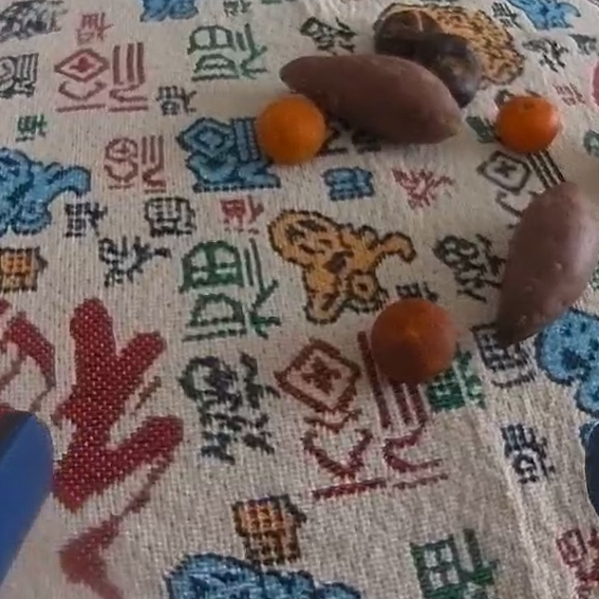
Planning a pinch grasp on the small orange near (291, 126): how wide is it?
0.033 metres
Which is the closer of the two, the patterned cloth near (284, 565) or the small orange near (291, 126)?
the patterned cloth
